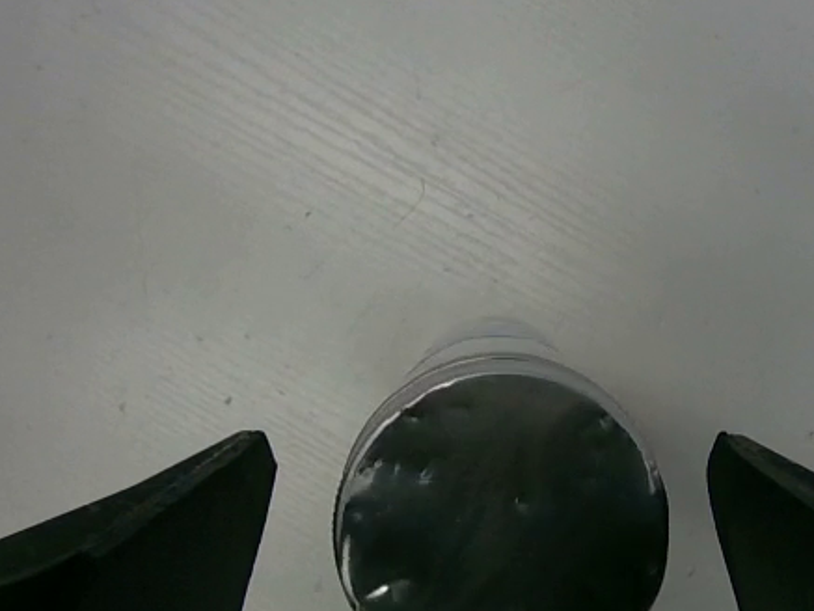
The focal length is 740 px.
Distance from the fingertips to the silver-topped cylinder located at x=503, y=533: 32 mm.
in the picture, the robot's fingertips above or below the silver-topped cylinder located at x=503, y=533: Above.
